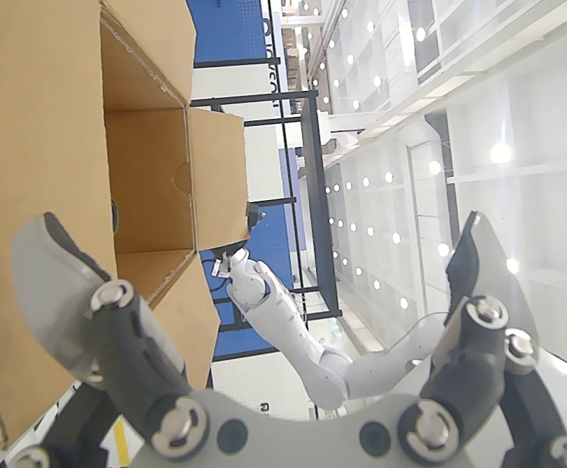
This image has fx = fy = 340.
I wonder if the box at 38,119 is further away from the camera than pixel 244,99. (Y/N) N.
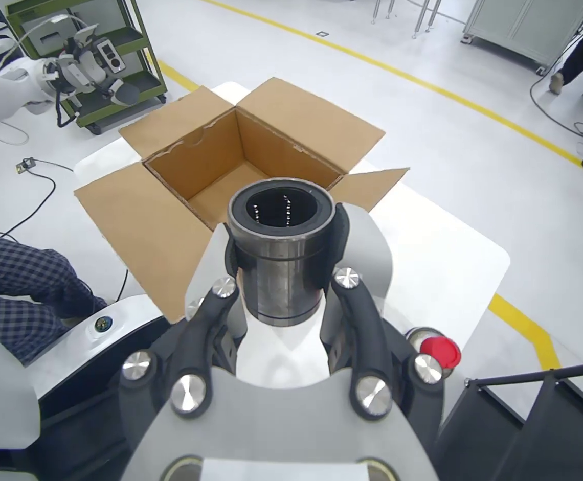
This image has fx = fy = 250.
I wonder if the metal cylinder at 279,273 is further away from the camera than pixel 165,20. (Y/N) N.
